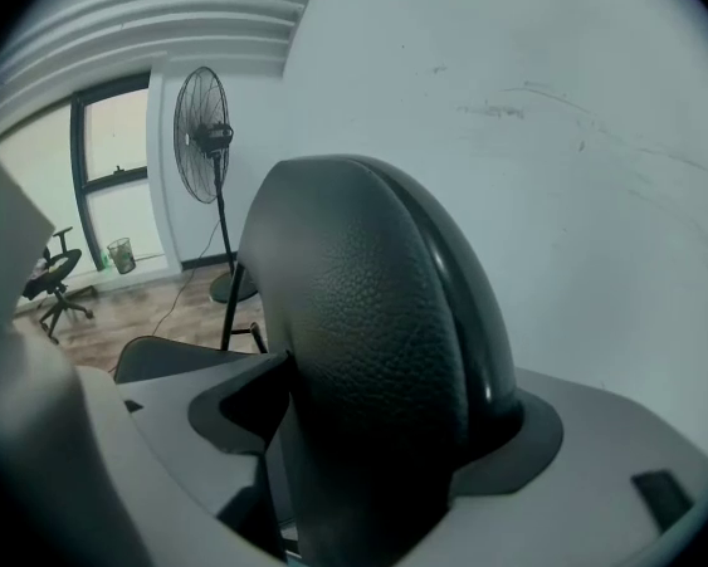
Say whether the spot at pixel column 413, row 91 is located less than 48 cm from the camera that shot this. yes
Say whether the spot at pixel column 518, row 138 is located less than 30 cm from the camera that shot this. yes
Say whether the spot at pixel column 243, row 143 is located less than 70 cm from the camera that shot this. no
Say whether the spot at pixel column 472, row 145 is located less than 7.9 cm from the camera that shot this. no
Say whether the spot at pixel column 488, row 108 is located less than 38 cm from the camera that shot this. yes
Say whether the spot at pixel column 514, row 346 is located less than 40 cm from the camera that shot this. yes
